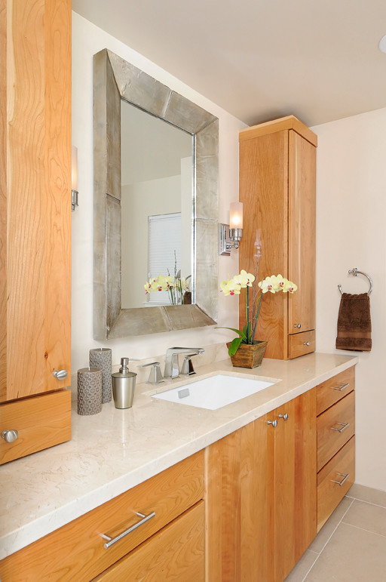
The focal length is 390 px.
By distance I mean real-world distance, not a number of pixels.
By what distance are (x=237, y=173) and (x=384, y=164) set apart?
2.90 ft

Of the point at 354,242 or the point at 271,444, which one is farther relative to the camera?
the point at 354,242

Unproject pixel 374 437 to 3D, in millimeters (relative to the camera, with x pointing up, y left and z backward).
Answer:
(-890, -1103, -2361)

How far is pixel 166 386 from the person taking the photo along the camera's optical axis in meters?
1.67

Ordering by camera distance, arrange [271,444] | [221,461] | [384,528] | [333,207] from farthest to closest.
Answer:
[333,207] → [384,528] → [271,444] → [221,461]

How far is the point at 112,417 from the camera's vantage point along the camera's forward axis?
1.27 metres

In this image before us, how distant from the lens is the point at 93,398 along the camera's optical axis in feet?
4.20

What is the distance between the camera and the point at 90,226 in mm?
1562

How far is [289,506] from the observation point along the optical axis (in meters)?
1.63

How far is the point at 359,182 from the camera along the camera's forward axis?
7.94ft

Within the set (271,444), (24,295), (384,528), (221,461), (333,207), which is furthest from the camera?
(333,207)

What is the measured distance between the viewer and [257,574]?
1409mm

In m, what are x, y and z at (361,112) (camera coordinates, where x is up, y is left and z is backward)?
(1.10, -1.03, -2.38)

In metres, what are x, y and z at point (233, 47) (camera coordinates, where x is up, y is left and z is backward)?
(1.08, -0.18, -1.72)

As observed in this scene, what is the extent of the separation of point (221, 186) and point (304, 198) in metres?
0.53

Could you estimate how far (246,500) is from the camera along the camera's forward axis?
1.33 metres

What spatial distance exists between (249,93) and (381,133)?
854mm

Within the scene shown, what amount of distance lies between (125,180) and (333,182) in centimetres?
150

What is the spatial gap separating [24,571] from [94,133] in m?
1.44

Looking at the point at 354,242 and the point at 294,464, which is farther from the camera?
the point at 354,242

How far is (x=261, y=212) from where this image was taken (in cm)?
238

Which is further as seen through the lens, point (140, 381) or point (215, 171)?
point (215, 171)

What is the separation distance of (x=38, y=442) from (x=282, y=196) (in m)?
1.86
